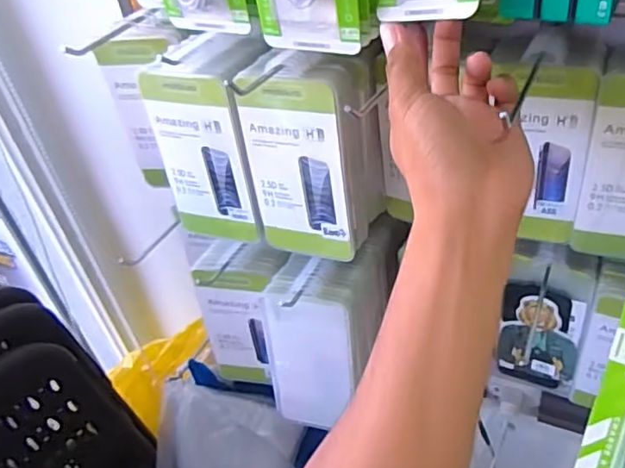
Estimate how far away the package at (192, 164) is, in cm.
53.0
